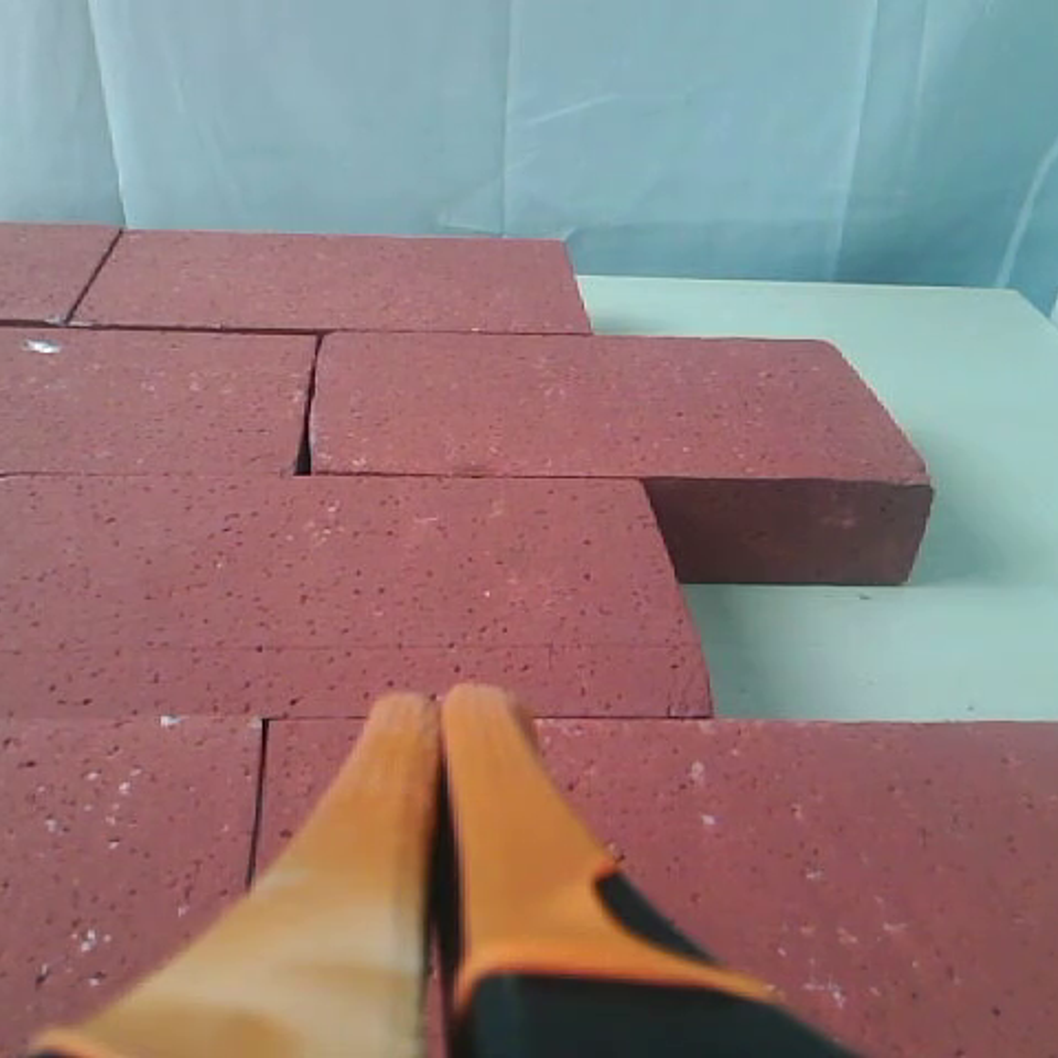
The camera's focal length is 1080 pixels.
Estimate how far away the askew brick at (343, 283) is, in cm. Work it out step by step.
Real size: about 23.7 cm
Opposite edges: (98, 277), (577, 289)
Size in the image = sqrt((577 - 98)^2 + (289 - 277)^2) = 479 px
Depth = focal length * real size / size in the image = 1080 * 23.7 / 479 = 53.4 cm
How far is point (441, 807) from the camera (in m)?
0.096
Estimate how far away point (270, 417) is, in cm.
43.1
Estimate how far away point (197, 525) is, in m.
0.366
